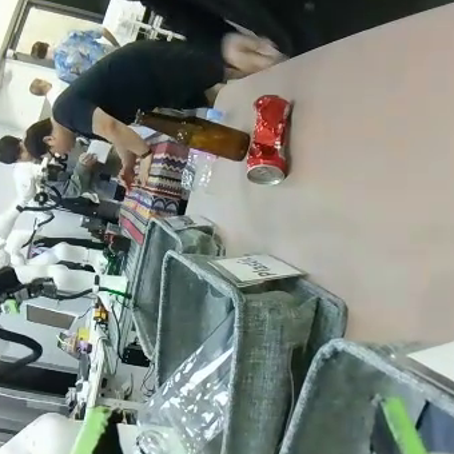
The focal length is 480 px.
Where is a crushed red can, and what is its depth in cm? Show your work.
Location: (267, 151)
Opposite edges: (266, 183), (272, 95)
Size in pixels = sqrt((272 - 266)**2 + (183 - 95)**2) = 88 px
True size ~ 12.6 cm
Depth = focal length * true size / size in pixels = 480 * 12.6 / 88 = 68.7 cm
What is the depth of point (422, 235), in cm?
37.5
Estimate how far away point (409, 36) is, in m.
0.43
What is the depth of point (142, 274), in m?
1.05
